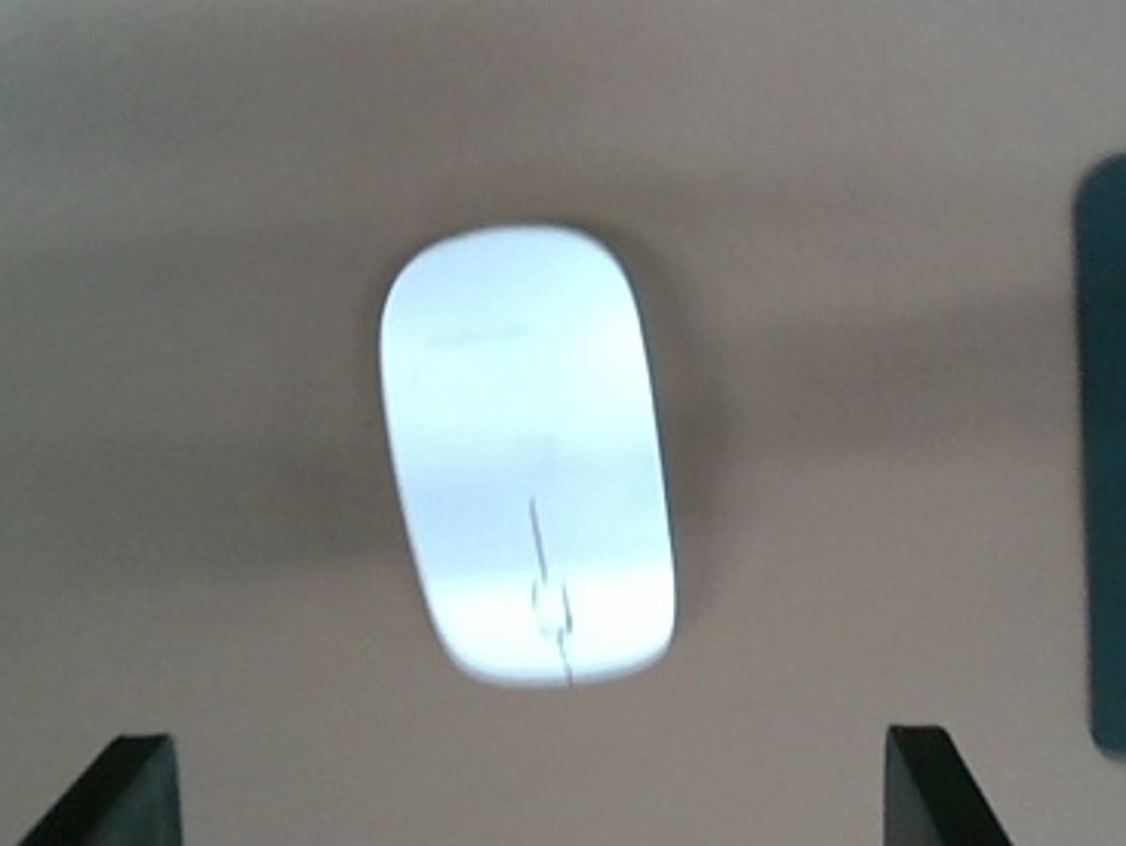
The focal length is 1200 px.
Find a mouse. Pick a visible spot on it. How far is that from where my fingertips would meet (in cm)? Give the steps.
Where the fingertips would meet: at (537, 753), depth ≈ 16.4 cm
Mouse: at (512, 333), depth ≈ 25.8 cm
Forward = object depth - fingertip depth = 25.8 - 16.4 = 9.4 cm
Right of the fingertips ≈ -1.1 cm
Down from the fingertips ≈ -5.5 cm
Straight-line distance = √(forward² + right² + down²) = √(9.4² + (-1.1)² + (-5.5)²) = 10.9 cm
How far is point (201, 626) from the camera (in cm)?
29.3
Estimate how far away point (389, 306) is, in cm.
25.8
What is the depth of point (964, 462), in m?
0.280
